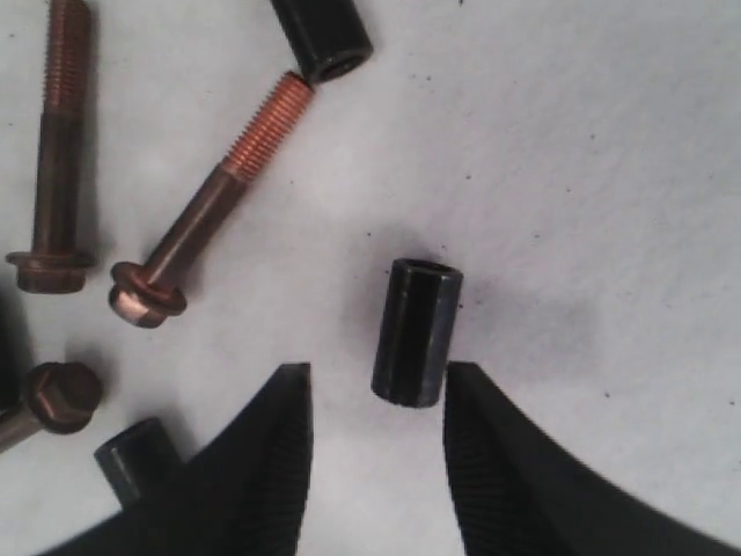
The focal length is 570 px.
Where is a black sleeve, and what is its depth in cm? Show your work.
Location: (417, 333)
Edge pixels: (381, 327), (451, 339)
Size in the image = sqrt((451 - 381)**2 + (339 - 327)**2) = 71 px
Physical size ~ 1.6 cm
Depth = focal length * physical size / size in the image = 570 * 1.6 / 71 = 12.8 cm
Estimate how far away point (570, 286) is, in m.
0.14
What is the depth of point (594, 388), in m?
0.14
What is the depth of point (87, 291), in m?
0.15
